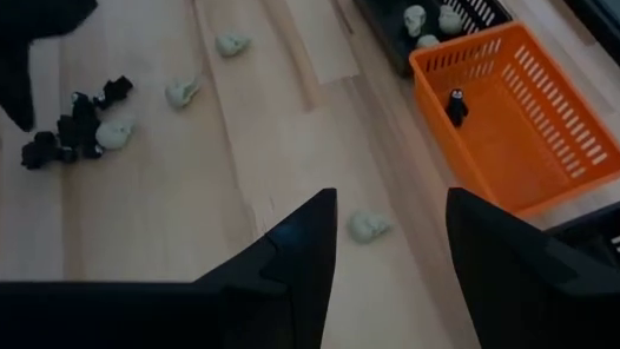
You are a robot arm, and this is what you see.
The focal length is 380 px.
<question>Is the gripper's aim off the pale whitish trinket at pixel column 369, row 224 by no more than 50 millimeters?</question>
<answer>nope</answer>
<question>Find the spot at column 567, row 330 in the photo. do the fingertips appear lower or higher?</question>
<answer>higher</answer>
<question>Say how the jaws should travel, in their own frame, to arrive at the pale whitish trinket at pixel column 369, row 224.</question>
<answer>right by 2 millimeters, down by 109 millimeters, forward by 157 millimeters</answer>
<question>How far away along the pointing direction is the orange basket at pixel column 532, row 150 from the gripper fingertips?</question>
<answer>around 218 millimeters</answer>
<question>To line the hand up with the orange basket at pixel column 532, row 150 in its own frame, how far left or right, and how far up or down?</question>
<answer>right by 148 millimeters, down by 72 millimeters</answer>
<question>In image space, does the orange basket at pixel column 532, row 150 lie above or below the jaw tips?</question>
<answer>above</answer>
